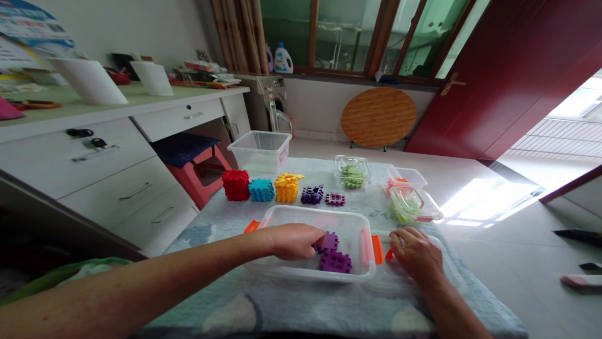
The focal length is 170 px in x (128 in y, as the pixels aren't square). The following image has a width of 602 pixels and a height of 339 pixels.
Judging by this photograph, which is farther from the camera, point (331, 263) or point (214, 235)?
point (214, 235)

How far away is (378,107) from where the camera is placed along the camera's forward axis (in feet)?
5.65

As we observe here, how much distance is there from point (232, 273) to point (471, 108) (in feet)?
8.34

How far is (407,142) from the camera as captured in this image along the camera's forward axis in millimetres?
2047

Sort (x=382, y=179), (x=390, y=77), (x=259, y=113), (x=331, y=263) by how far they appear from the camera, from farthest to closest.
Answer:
(x=390, y=77) > (x=259, y=113) > (x=382, y=179) > (x=331, y=263)

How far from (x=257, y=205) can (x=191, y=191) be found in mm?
660

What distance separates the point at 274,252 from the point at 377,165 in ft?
2.02

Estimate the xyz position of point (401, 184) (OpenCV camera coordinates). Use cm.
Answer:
(29.6, 5.7, 46.6)

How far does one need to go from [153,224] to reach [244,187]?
2.001 feet

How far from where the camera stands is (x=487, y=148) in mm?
2010

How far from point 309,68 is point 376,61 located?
67.3 cm

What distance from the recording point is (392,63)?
238.9 cm

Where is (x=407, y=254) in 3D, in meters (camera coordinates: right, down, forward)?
(0.190, 0.202, 0.273)

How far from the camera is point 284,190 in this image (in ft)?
1.45

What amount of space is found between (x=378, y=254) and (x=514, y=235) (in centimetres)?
175.7

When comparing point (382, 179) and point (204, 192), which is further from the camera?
point (204, 192)

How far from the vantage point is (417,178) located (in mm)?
486

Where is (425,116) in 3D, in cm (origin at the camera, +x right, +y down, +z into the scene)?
(138.3, -78.8, 175.3)

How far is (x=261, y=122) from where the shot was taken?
4.833 feet

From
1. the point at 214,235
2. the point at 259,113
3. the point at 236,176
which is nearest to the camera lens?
the point at 214,235

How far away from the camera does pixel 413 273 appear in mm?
259

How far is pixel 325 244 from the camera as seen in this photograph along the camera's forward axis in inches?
13.18
